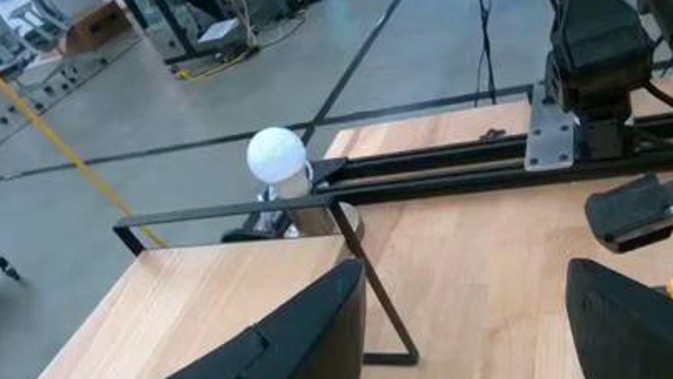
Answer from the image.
1. In terms of distance from the camera, does the surface at [401, 72] exceed the surface at [492, 358]? Return a boolean.
True
2. Which is closer: the surface at [492, 40], the surface at [288, 83]? Tell me briefly.
The surface at [492, 40] is in front.
3. Estimate the depth separation of the surface at [416, 32] relative to the surface at [133, 338]. Tell me briefly.
Close to 3.02m.
4. Find the distance between the surface at [30, 256] and the camera. Tell me briefly.
It's 3.03m away.
